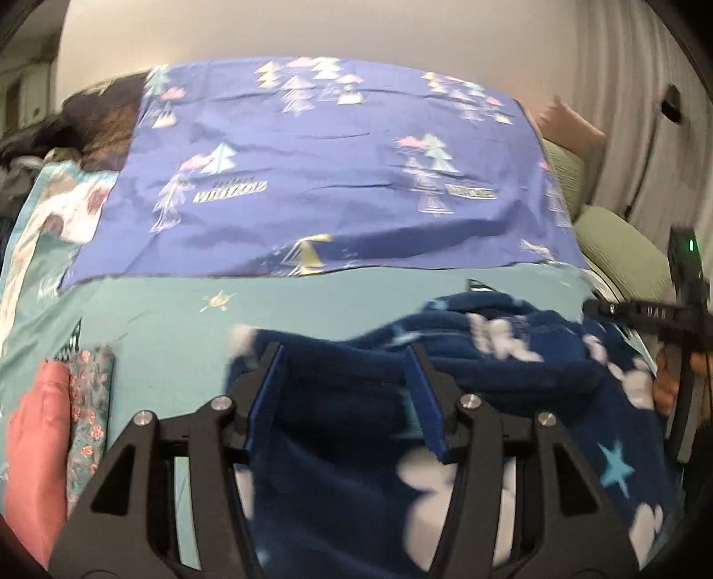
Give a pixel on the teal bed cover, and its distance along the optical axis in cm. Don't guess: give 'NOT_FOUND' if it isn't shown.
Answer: column 311, row 308, 28 cm
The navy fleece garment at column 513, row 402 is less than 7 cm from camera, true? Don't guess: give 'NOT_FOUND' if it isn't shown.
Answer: No.
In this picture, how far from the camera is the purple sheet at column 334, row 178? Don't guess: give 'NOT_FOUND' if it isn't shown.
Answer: Approximately 55 cm.
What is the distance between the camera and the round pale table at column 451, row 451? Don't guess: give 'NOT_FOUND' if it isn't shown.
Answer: NOT_FOUND
